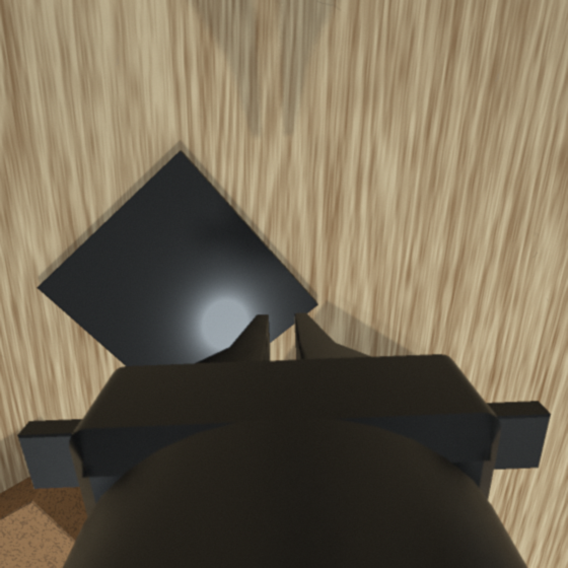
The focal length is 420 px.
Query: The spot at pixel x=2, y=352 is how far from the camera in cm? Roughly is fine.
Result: 23 cm
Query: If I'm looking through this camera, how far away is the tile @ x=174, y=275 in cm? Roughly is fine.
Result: 21 cm
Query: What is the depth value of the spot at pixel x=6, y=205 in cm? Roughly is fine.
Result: 20 cm
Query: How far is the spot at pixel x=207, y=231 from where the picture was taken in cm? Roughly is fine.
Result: 21 cm
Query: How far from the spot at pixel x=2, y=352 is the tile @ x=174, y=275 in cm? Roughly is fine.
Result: 11 cm
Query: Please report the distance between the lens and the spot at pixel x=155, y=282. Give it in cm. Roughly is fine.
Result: 22 cm
